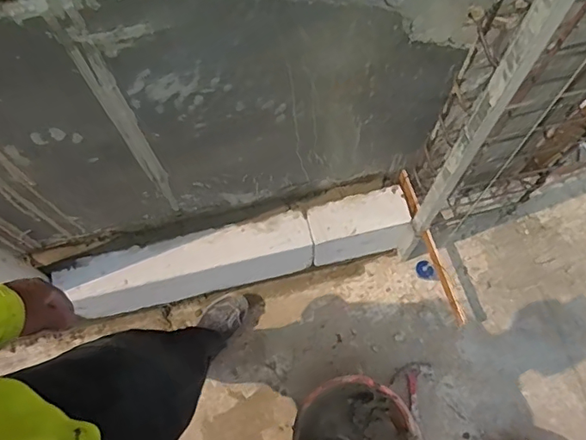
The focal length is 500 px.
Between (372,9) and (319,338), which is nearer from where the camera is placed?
(372,9)

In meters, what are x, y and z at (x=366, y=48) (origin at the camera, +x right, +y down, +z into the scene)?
(0.115, -0.268, 0.779)

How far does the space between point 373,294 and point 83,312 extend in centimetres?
75.4

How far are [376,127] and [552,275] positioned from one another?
0.770m

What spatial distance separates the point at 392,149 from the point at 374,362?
0.564 meters

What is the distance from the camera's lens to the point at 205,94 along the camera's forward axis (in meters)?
0.796

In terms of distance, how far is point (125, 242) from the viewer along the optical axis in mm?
1241

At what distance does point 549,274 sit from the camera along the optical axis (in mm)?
1412

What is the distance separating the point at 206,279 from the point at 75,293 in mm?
302

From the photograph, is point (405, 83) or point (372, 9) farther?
point (405, 83)

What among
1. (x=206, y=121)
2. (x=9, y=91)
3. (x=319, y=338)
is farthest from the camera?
(x=319, y=338)

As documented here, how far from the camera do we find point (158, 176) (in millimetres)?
999

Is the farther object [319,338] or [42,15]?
[319,338]

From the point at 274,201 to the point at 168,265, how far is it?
0.297 metres

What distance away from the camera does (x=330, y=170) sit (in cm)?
115.0

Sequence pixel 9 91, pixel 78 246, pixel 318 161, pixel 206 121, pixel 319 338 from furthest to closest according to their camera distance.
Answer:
pixel 319 338 > pixel 78 246 > pixel 318 161 > pixel 206 121 > pixel 9 91

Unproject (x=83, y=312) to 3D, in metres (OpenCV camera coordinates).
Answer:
(-0.514, 0.227, 1.230)

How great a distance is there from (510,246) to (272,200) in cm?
71.4

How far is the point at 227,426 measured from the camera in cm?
122.7

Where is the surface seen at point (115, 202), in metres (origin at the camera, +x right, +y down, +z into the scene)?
(-0.375, -0.037, 1.060)

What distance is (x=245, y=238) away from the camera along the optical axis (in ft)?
3.980

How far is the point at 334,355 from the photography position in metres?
1.319

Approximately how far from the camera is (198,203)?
1160 mm
